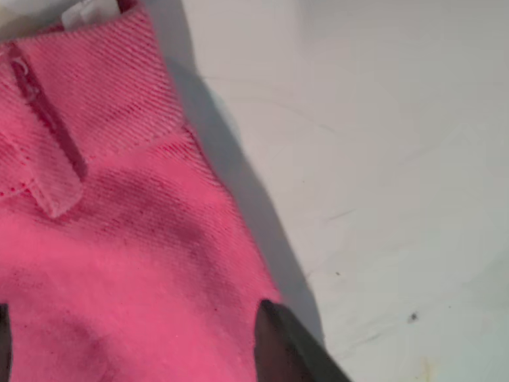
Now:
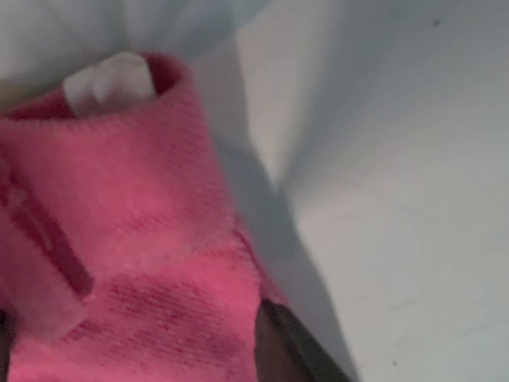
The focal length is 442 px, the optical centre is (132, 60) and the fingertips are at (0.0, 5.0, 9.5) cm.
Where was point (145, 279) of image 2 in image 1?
[123, 173]
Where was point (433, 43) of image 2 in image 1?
out of view
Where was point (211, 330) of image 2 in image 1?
[176, 218]
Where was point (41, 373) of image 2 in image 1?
[48, 251]
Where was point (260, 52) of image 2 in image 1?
out of view
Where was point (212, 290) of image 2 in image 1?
[174, 185]
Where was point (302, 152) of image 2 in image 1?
[237, 78]
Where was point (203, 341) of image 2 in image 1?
[170, 225]
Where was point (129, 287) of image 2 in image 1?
[112, 179]
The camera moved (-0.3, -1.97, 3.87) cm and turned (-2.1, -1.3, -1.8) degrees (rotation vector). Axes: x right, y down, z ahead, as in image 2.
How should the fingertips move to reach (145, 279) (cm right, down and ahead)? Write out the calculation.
In image 1: (123, 173)
Lens distortion: small
With the camera's turn undone = (123, 173) rotated by (2.1, 1.3, 1.8) degrees = (130, 156)
Disparity in y = 156 − 279 = -123 px
Pixels from centre = 156 − 60 = 96 px
Depth = (focal length × move down − pixels from centre × move ahead) / disparity = (442 × (-1.97) − 96 × 3.87) / (-123) = (-870.74 − 371.52) / (-123) = -1242.26 / (-123) = 10.1 cm
Right of the camera ≈ 0.3 cm
Down from the camera ≈ 4.7 cm
From the fingertips = (right, down, depth) − fingertips = (0.3, 4.7, 10.1) − (0.0, 5.0, 9.5) = (0.3, -0.3, 0.6) cm
Between the fingers? maybe
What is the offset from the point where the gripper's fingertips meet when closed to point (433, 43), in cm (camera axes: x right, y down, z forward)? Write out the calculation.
In image 1: out of view, so can't triangulate
Depth by eye ≈ 10.3 cm
Right of the camera = (x − centre x) × depth / focal length = (433 − 132) × 10.3 / 442 = 7.0 cm
Down from the camera = (y − centre y) × depth / focal length = (43 − 60) × 10.3 / 442 = -0.4 cm
From the fingertips = (right, down, depth) − fingertips = (7.0, -0.4, 10.3) − (0.0, 5.0, 9.5) = (7.0, -5.4, 0.8) cm
Between the fingers? no
